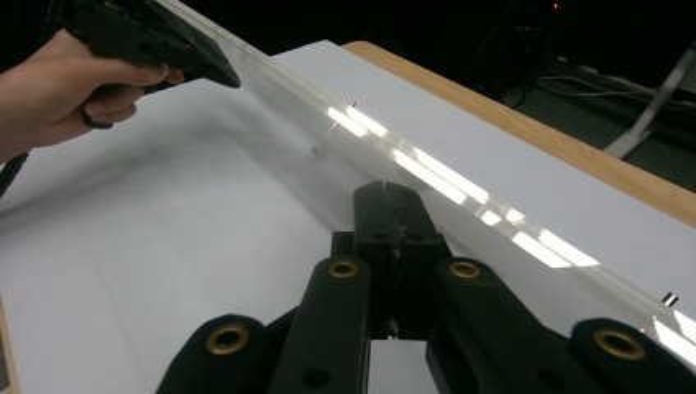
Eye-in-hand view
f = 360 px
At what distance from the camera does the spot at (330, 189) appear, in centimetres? 36.2
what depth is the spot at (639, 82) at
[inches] 69.7
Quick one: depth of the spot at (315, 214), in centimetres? 33.8
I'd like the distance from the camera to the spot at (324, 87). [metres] 0.513
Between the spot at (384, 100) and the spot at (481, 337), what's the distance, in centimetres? 46.1
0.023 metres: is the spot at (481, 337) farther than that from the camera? yes
